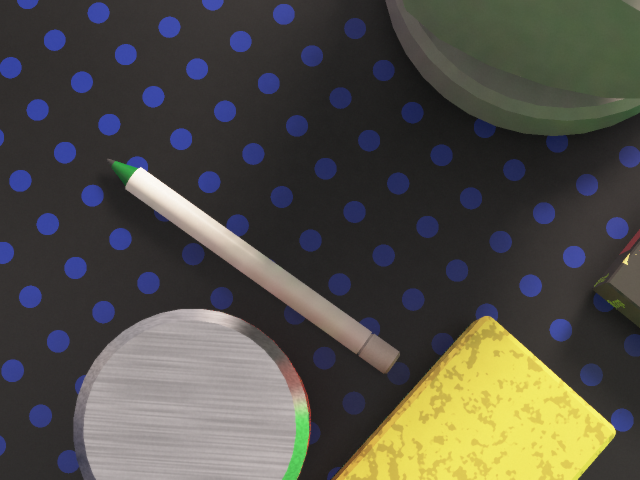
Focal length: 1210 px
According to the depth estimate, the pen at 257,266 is 19in from the camera.
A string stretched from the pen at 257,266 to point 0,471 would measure 5in.
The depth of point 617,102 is 18in.
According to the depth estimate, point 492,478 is 18in from the camera.
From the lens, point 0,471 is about 19in away.
